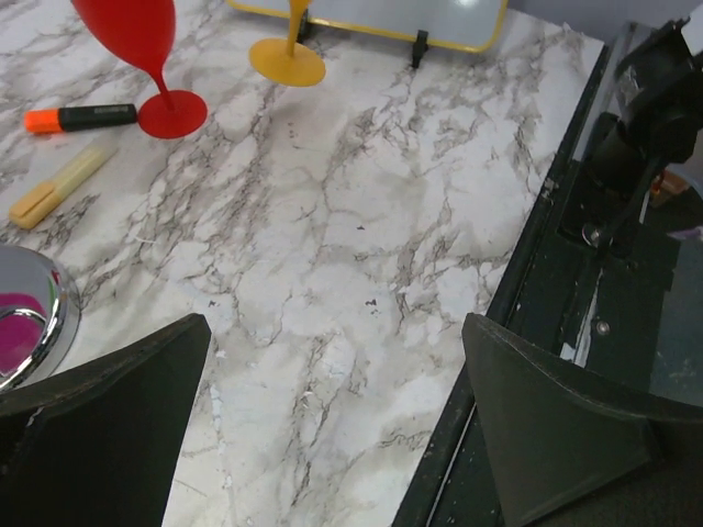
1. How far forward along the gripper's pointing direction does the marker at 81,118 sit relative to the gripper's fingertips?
326 mm
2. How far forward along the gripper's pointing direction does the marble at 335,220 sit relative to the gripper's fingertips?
225 mm
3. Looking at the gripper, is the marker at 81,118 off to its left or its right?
Left
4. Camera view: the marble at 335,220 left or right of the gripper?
Left
